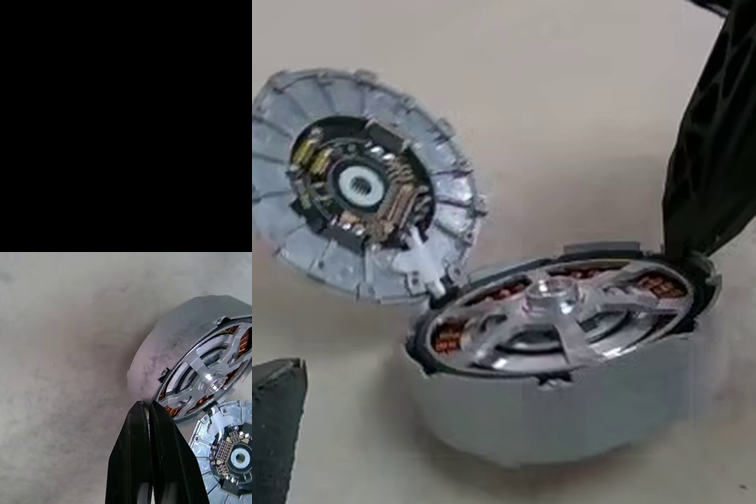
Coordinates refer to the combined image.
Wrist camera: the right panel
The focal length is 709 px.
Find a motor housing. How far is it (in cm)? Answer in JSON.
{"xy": [558, 388], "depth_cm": 16.8}
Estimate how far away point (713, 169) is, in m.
0.20
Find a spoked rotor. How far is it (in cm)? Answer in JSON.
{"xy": [558, 310], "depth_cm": 19.6}
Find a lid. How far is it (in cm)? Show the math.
Location: (356, 183)
Edge pixels: (302, 273), (410, 98)
Apparent size = sqrt((410 - 302)^2 + (273 - 98)^2) = 206 px
Real size: about 6.6 cm
Depth = focal length * real size / apparent size = 709 * 6.6 / 206 = 22.7 cm
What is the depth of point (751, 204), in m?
0.20
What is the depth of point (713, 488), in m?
0.18
